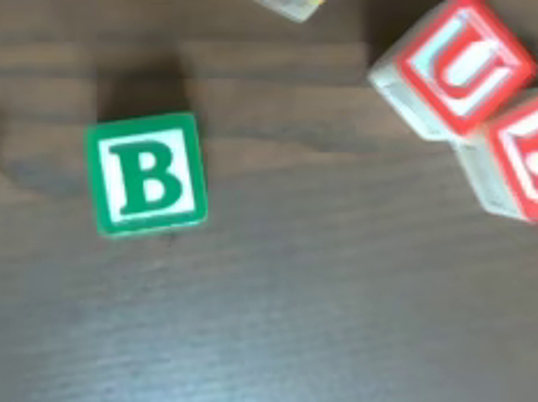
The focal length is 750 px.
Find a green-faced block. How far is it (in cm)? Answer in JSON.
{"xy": [144, 153], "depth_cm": 20.1}
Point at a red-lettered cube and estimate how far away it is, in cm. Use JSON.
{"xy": [458, 68], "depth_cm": 20.7}
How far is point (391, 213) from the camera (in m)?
0.24
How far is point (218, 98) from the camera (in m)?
0.23
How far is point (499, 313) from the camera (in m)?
0.24
